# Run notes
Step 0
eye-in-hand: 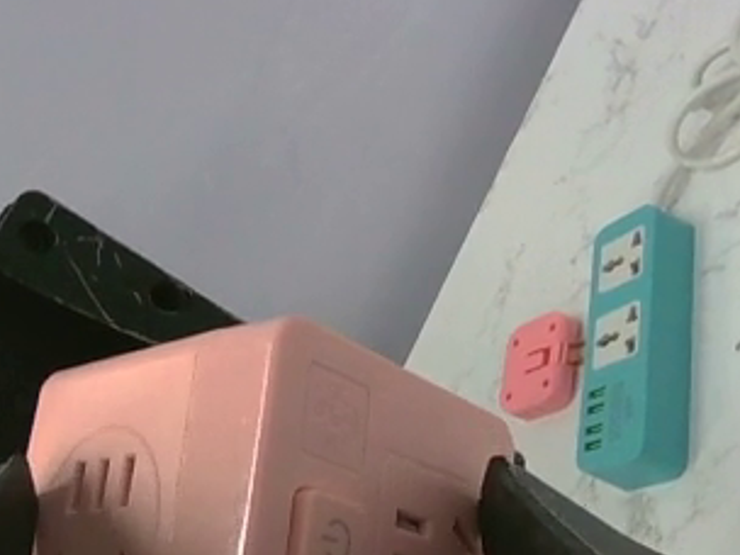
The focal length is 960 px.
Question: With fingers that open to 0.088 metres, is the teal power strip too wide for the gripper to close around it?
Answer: no

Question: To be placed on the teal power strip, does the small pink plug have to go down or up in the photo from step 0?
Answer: down

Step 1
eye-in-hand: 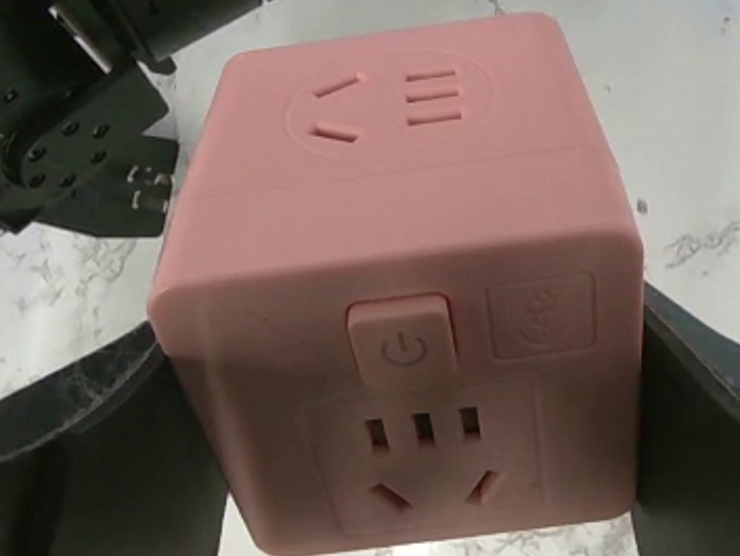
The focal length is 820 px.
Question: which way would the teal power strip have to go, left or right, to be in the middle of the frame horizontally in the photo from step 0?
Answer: left

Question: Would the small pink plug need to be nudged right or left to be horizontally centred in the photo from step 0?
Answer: left

